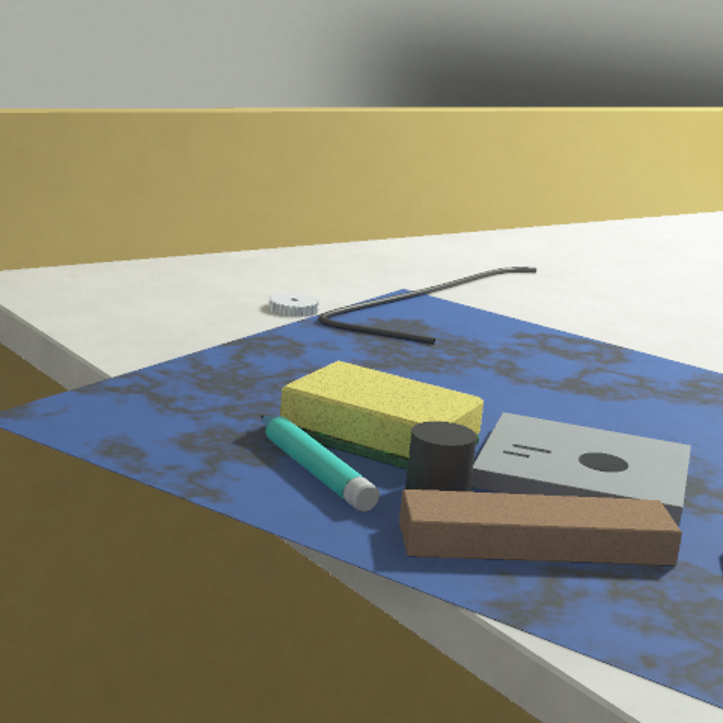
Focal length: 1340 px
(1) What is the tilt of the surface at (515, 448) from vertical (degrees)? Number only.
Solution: 88
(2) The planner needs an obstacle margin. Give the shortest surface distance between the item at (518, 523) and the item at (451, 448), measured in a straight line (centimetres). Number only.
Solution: 2
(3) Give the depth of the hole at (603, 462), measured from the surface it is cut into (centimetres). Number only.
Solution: 1
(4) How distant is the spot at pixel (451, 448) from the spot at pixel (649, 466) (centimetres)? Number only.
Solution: 14
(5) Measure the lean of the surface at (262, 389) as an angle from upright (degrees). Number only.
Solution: 90
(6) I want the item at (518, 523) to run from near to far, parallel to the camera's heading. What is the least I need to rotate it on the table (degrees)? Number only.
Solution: 84
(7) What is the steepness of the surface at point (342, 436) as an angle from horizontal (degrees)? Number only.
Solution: 87
